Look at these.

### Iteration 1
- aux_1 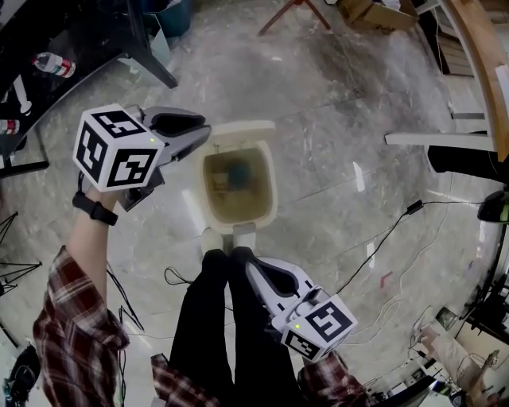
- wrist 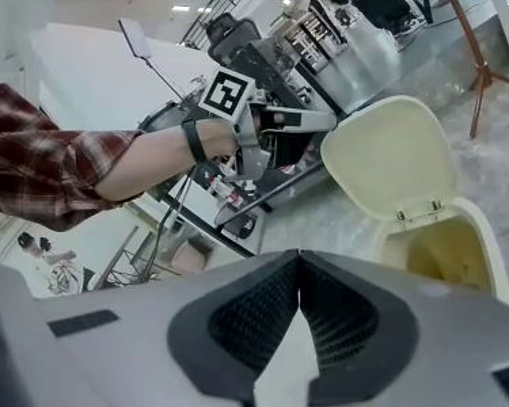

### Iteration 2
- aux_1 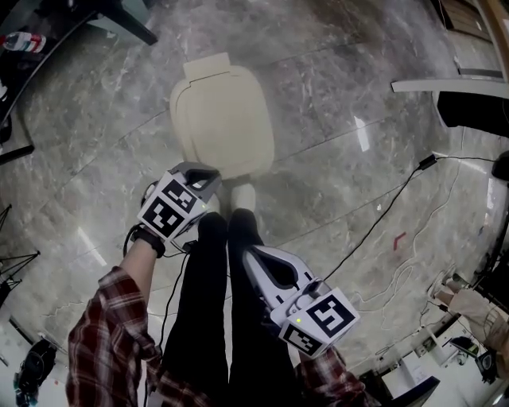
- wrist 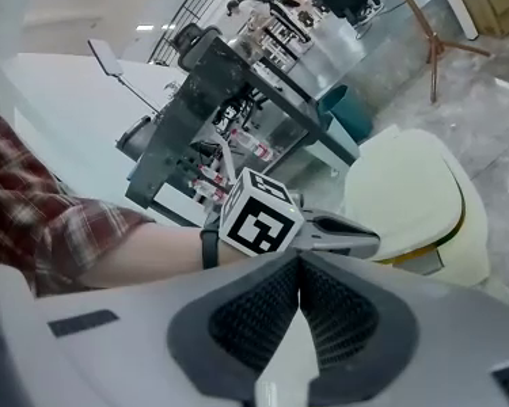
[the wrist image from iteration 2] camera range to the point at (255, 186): 20.4cm
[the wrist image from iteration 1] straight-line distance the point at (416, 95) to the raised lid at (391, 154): 95.6cm
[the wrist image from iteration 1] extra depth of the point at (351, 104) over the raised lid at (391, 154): 77.8cm
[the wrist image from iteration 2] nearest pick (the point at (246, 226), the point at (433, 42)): the point at (246, 226)
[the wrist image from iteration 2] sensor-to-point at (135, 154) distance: 190.9cm
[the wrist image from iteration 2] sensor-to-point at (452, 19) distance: 51.0cm
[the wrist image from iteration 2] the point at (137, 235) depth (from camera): 26.5cm
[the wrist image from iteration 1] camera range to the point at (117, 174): 32.2cm
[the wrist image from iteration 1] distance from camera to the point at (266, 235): 158.5cm
